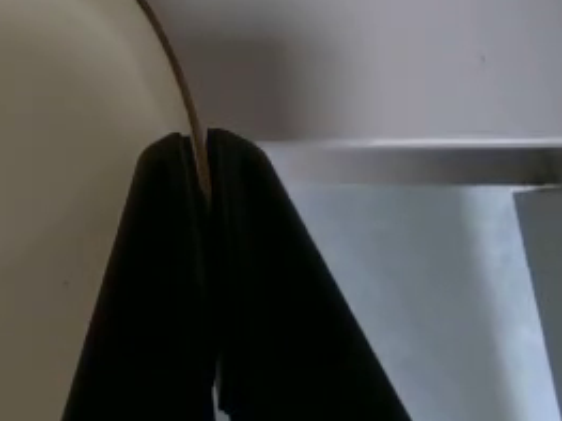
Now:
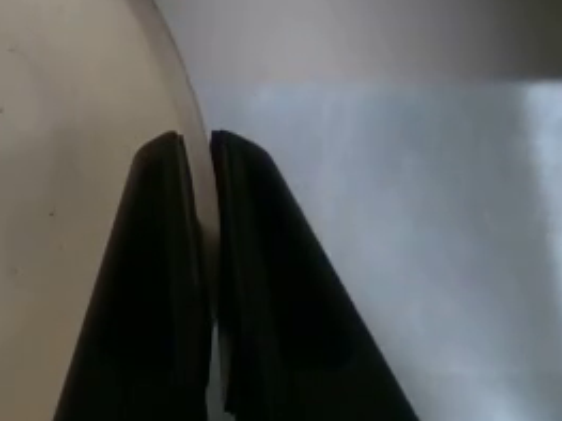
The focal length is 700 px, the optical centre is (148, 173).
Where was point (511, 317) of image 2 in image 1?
out of view
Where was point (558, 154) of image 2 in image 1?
[503, 246]
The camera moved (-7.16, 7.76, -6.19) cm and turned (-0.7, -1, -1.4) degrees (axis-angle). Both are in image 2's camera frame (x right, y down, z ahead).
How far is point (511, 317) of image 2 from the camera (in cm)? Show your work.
In image 1: out of view, so can't triangulate
Estimated depth ≈ 63.4 cm
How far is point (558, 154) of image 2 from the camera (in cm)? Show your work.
In image 1: (503, 246)
Lens distortion: small
Without the rotation = (503, 246) rotated by (0.7, 1, 1.4) degrees = (516, 247)
Disparity in y = 247 - 154 = 93 px
Pixels from centre = 247 - 173 = 74 px
Depth = (focal length · move down - pixels from centre · move ahead) / disparity = (700 · 7.76 - 74 · (-6.19)) / 93 = (5432 - (-458.06)) / 93 = 5890.06 / 93 = 63.3 cm
